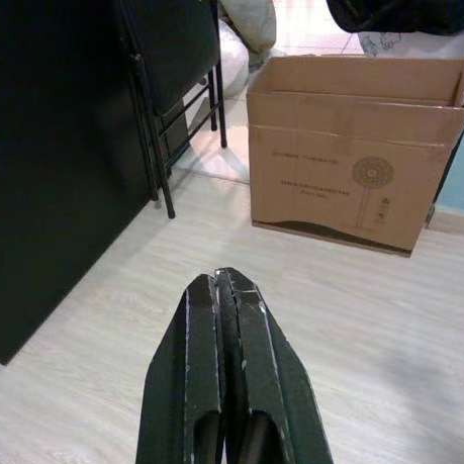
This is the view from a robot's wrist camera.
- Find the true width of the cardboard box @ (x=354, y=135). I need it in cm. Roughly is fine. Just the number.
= 41
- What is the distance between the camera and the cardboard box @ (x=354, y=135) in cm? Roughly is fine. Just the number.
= 87
